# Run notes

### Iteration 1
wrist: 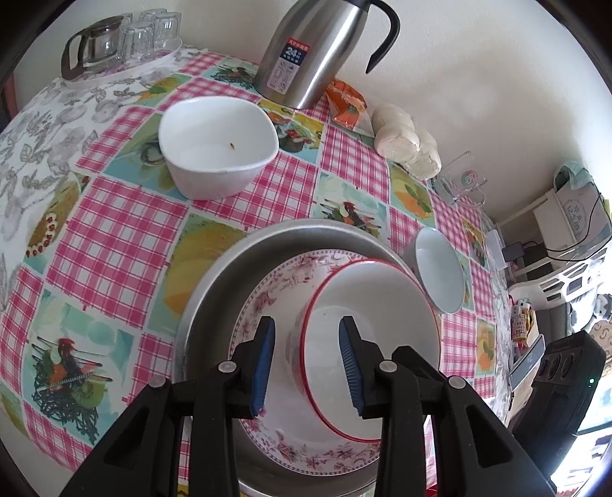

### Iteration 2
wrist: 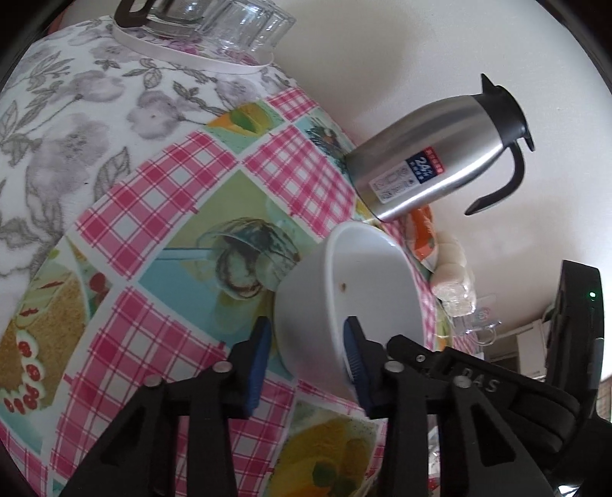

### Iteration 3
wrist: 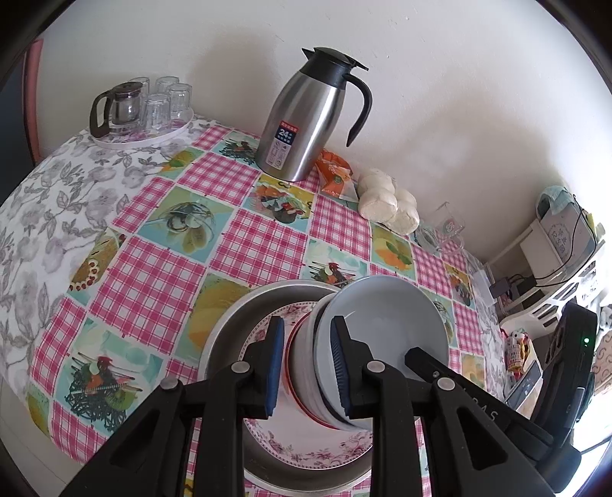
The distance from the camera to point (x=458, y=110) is 15 in.
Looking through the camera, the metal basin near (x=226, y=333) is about 8 in away.
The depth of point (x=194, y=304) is 10 in.
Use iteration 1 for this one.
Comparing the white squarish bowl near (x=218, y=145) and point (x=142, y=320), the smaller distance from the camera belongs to point (x=142, y=320).
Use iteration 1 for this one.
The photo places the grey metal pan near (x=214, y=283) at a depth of 5 in.
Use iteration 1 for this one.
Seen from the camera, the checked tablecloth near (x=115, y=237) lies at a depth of 6 in.
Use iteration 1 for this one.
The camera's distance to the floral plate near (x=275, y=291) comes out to 6 in.
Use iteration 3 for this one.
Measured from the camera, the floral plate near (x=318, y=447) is 7 in away.
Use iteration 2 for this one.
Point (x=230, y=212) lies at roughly 6 in from the camera.
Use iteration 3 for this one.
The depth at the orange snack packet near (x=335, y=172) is 18 in.
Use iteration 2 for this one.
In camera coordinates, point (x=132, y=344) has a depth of 3 in.
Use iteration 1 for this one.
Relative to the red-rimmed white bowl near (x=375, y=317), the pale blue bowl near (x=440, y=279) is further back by 5 in.
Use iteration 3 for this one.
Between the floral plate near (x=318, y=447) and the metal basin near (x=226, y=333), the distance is 6 in.
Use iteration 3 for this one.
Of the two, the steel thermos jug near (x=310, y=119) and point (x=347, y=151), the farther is point (x=347, y=151).
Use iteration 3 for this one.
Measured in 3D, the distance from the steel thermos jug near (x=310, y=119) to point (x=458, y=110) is 15 in.
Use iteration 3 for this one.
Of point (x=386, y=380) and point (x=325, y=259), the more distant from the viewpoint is point (x=325, y=259).
